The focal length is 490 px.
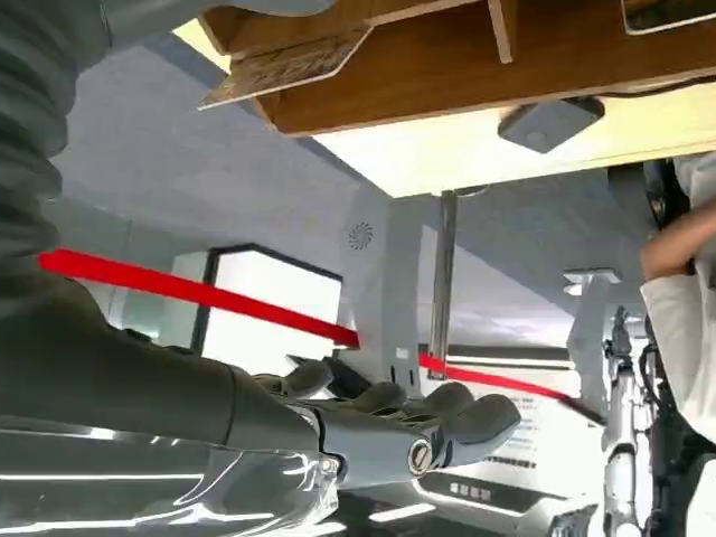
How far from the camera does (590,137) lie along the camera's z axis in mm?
421

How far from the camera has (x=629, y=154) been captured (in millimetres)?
438

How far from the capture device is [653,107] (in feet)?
1.214

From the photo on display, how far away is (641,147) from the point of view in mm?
425

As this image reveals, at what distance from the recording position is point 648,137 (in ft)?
1.341

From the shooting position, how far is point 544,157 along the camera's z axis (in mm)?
461

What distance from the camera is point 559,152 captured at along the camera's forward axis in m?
0.450
